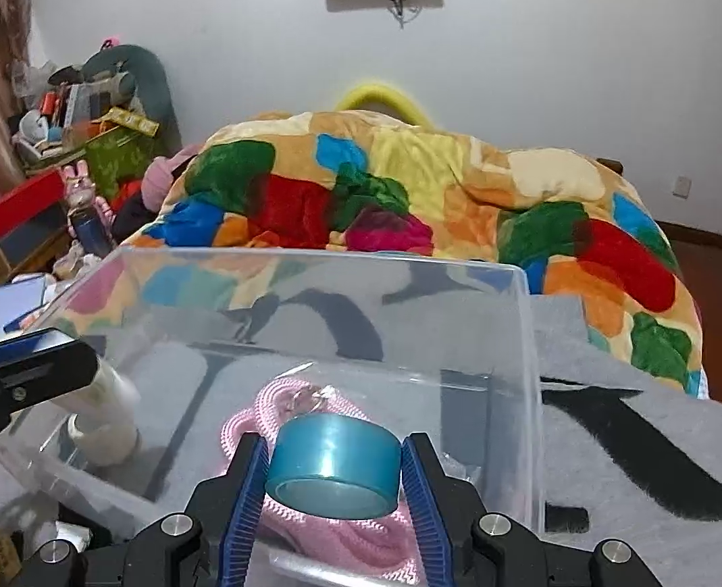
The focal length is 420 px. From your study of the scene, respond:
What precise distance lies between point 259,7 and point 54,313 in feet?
5.192

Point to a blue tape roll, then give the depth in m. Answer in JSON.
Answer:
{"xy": [333, 470], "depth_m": 0.095}

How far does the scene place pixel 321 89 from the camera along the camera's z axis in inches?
58.65

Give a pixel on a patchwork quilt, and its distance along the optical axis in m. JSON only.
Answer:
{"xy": [407, 193], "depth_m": 0.717}

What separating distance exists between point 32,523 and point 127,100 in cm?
175.7

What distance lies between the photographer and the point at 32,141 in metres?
1.344

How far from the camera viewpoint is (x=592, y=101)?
50.73 inches

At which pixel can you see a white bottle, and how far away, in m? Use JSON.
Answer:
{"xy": [107, 416], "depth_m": 0.178}

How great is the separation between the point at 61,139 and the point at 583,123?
6.859ft

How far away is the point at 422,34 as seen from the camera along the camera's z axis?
129.1 centimetres

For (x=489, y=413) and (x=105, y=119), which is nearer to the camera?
(x=489, y=413)

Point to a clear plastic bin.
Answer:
(532, 409)

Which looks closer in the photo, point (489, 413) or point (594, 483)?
point (594, 483)

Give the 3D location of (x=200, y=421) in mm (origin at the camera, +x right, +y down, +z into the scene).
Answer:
(-91, 71, 217)

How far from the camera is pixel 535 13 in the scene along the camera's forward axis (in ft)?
3.741

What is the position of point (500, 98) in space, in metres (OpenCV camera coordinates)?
(0.526, -0.738, 1.381)

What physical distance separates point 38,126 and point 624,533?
7.142 ft

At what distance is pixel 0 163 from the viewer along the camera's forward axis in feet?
4.015

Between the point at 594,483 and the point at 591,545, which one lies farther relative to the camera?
the point at 594,483

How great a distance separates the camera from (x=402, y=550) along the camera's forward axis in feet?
0.435

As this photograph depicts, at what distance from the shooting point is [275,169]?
644mm
